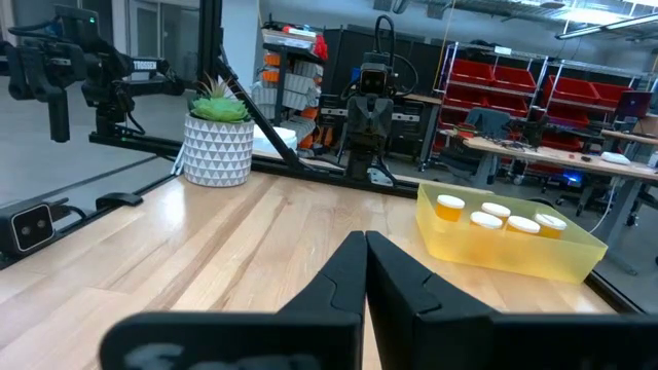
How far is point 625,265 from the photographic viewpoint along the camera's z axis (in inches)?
100.10

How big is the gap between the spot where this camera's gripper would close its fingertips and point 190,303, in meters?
0.290

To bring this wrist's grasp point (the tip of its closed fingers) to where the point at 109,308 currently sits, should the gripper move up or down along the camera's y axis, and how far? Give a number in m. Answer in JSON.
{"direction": "down", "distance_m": 0.097}

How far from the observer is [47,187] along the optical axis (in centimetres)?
221.2

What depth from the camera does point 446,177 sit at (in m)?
3.820

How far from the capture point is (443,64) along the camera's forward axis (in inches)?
164.98

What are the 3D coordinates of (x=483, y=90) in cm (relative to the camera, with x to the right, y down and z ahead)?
(187.1, -116.8, 403.7)

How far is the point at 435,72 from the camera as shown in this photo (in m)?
4.206

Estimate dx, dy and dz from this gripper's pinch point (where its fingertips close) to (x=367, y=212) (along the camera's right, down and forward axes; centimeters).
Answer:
(6.2, 3.0, 53.5)

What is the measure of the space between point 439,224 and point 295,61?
8.247 ft

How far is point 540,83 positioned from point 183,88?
417.1cm

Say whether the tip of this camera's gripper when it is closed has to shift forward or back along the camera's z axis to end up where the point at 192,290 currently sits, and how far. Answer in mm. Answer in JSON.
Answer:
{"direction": "forward", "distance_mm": 247}

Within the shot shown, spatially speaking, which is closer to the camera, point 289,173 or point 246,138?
point 246,138

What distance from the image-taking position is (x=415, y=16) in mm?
4474

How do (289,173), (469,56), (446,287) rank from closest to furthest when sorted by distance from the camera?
(446,287), (289,173), (469,56)

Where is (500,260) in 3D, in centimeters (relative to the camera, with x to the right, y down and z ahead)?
(25.3, 11.0, 49.4)

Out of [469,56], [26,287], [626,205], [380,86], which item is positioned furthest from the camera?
[469,56]

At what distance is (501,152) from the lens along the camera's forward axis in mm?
2320

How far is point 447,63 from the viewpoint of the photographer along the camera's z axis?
4175 millimetres

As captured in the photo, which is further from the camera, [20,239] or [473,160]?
[473,160]

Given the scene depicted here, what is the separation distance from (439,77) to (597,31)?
2152 millimetres

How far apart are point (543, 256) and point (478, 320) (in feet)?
1.775

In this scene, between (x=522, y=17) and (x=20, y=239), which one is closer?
(x=20, y=239)

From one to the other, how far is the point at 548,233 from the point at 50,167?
3.179m

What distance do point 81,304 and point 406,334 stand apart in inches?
14.22

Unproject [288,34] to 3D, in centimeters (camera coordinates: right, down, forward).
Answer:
(-32.6, -119.6, 260.5)

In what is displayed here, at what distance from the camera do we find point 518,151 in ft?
7.751
